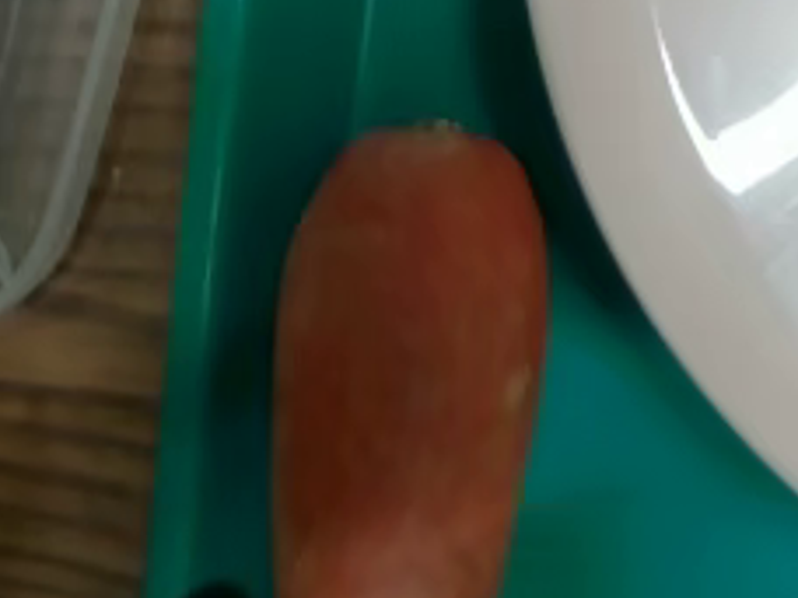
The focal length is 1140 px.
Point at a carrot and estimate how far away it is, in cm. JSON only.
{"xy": [411, 312], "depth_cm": 11.7}
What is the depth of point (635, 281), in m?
0.12
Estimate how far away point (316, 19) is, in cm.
13.5
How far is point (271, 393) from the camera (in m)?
0.14
